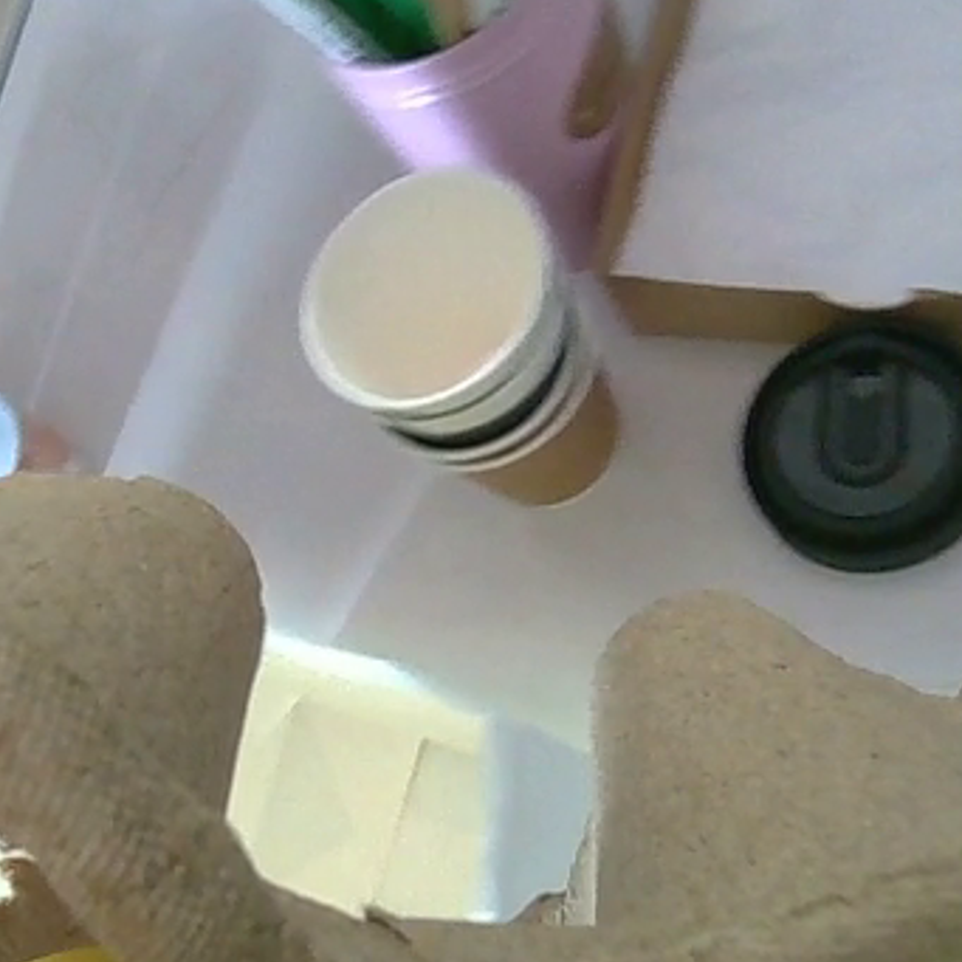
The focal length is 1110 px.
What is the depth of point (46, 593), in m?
0.077
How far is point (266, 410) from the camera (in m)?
0.587
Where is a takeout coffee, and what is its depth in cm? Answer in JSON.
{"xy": [873, 444], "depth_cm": 39.5}
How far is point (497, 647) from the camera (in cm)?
49.3
